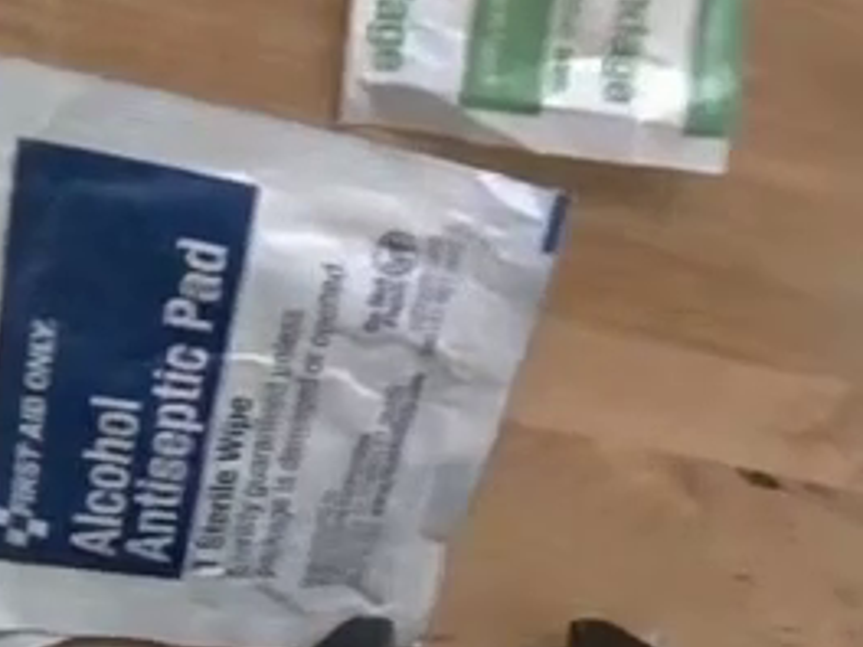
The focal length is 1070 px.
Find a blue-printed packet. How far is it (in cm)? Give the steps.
Location: (243, 285)
Edge pixels: (207, 643), (266, 117)
Span in the image = √((266 − 207)² + (643 − 117)²) = 529 px
Actual span ≈ 4.8 cm
Depth = focal length × actual span ÷ span in the image = 1070 × 4.8 ÷ 529 = 9.7 cm
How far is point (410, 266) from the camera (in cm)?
9.1
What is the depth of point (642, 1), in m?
0.087
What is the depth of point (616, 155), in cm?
9.1
